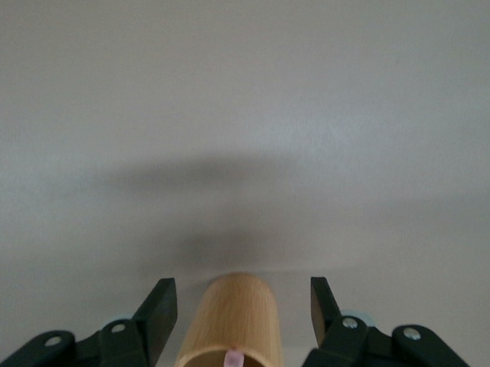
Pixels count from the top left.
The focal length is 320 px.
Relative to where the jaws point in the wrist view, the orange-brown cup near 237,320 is 5.9 cm down.
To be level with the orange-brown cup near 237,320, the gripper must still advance 6.8 cm.
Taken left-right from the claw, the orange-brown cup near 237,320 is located 0.8 cm to the left.
